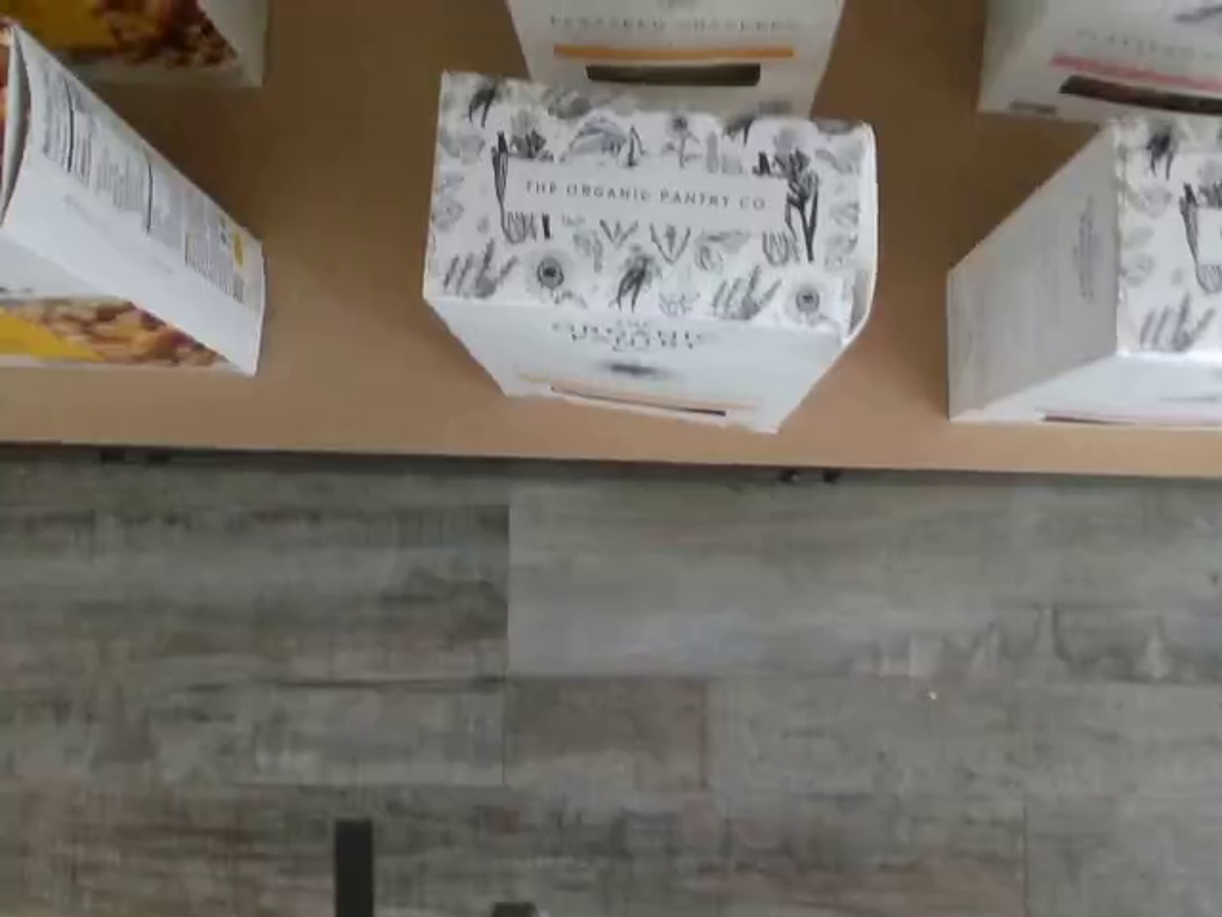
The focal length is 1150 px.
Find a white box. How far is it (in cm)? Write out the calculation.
Position in the image: (634, 258)
Edges: (431, 228), (872, 285)
Apparent span = √((872 − 431)² + (285 − 228)²) = 445 px
True span ≈ 12.2 cm
Distance = focal length × true span ÷ apparent span = 1150 × 12.2 ÷ 445 = 31.5 cm
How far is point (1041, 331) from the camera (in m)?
0.376
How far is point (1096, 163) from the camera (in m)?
0.330
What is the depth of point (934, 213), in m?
0.502
